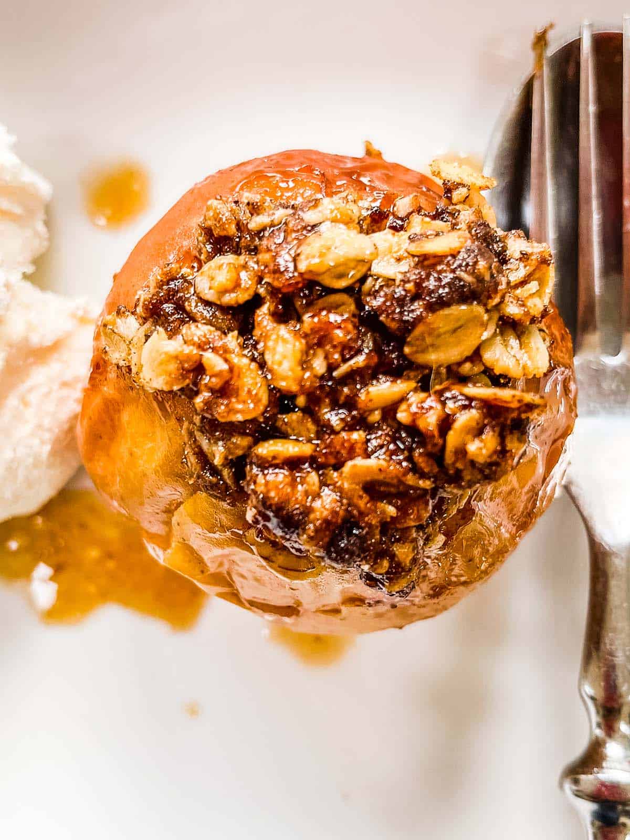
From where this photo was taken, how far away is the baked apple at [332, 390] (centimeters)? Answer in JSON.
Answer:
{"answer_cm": 14.3}
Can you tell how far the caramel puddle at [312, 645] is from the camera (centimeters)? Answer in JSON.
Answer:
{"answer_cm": 20.9}
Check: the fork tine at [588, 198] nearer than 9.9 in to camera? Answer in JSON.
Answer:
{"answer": true}
